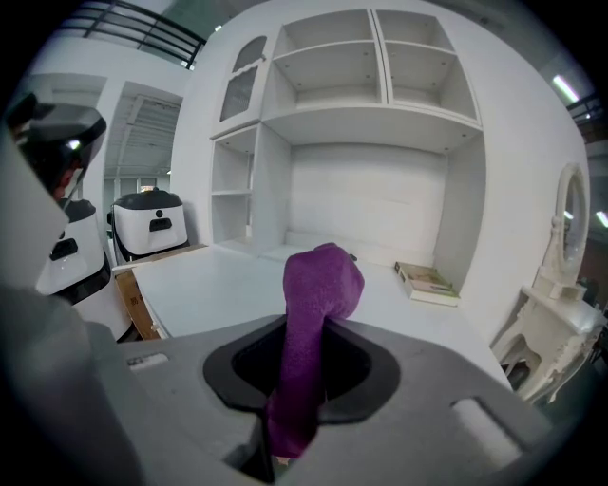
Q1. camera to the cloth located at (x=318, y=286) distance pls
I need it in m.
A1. Its depth is about 0.10 metres.

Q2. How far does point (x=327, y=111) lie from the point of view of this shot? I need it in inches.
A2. Depth: 13 inches.

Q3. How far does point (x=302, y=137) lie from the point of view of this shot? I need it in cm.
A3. Its depth is about 51 centimetres.

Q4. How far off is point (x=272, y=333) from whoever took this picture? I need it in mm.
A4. The depth is 76 millimetres.

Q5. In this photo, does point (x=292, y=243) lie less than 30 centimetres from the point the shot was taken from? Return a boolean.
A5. false

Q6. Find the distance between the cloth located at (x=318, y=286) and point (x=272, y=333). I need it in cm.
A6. Looks like 4 centimetres.

